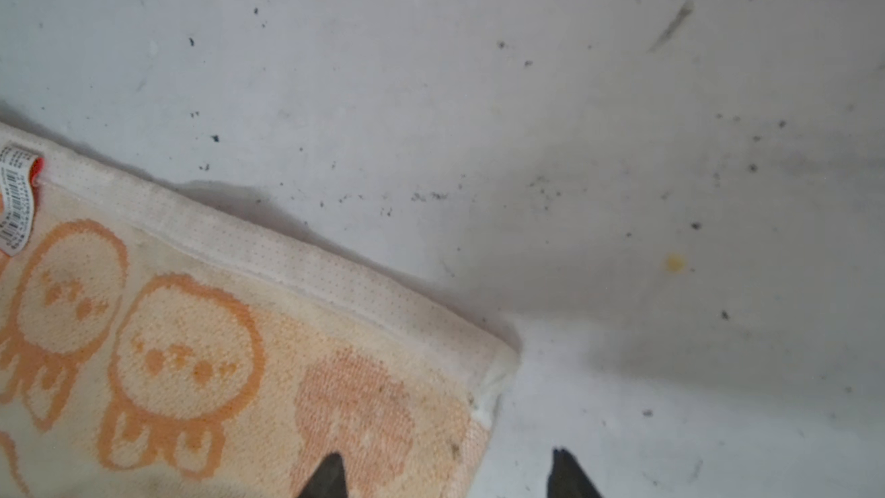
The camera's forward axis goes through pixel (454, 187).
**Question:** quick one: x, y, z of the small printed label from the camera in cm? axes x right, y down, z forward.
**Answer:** (-16.8, -2.1, 17.7)

